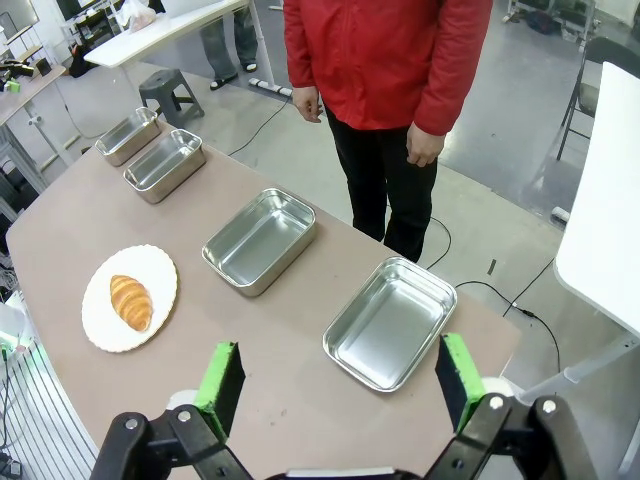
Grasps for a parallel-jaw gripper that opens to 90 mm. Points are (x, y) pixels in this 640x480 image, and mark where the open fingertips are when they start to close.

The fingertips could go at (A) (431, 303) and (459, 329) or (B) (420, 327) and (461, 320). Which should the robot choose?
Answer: B

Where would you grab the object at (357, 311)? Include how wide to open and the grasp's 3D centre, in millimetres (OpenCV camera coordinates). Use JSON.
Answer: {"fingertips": [[337, 303], [371, 318]], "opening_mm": 57, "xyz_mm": [50, 94, 531]}

